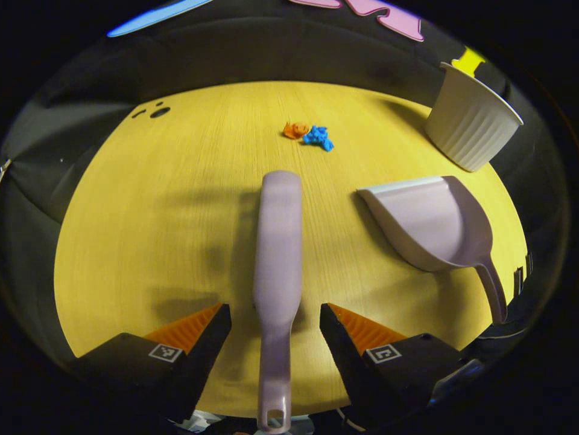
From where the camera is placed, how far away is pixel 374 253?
0.19 m

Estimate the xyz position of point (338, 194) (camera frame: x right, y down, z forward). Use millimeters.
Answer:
(60, -32, 226)

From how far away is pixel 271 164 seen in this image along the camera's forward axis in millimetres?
241

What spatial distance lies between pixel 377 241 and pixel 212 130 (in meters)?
0.30

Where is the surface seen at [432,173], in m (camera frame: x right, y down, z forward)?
(0.260, -0.091, 0.270)

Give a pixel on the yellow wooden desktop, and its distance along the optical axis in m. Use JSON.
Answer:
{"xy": [157, 229], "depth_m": 0.184}

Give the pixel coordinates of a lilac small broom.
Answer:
(278,241)

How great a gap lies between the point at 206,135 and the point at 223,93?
0.19 metres

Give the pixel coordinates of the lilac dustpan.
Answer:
(432, 223)

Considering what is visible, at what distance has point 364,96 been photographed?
390 millimetres

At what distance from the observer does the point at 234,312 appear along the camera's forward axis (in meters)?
0.15

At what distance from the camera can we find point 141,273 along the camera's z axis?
0.16 metres

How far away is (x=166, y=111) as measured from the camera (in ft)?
1.00

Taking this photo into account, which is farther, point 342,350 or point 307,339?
point 307,339

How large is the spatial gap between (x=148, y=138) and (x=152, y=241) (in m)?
0.24

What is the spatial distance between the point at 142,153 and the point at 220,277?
27.6 centimetres

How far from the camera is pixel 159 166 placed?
0.750 feet

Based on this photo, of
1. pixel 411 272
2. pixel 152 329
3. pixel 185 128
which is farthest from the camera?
pixel 185 128

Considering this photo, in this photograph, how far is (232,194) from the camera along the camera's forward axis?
0.21m
